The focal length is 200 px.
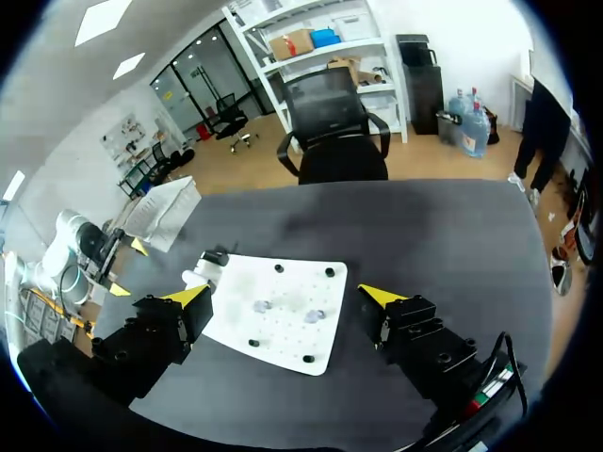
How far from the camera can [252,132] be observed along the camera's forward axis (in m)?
3.218

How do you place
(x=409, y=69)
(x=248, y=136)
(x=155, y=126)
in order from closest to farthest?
(x=409, y=69) → (x=248, y=136) → (x=155, y=126)

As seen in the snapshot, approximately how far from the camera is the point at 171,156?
347.9cm

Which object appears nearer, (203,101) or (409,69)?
(409,69)

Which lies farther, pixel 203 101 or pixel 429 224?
pixel 203 101

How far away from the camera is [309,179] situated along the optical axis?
3.344 feet

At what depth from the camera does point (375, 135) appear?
1.771 m

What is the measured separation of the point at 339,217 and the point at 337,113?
97.5cm

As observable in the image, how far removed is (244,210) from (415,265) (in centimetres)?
36.8

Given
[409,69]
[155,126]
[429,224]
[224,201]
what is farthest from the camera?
[155,126]

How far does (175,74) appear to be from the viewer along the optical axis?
2787 mm

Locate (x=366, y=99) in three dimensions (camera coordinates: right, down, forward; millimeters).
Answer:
(728, -1147, 1552)

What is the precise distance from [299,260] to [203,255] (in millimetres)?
187

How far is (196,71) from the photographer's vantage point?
2824 millimetres

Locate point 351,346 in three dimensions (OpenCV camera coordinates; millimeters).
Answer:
(74, 152, 197)

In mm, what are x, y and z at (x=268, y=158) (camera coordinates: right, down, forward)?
(-254, -720, 2279)

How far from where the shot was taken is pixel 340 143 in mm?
1150

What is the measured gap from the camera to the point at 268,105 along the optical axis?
340.5 cm

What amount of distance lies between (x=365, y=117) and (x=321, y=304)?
1.146 metres

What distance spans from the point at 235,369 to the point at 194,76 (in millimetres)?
4523

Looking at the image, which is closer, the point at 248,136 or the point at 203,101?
the point at 248,136

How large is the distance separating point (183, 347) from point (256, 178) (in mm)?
2094

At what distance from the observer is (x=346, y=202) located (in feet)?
1.157
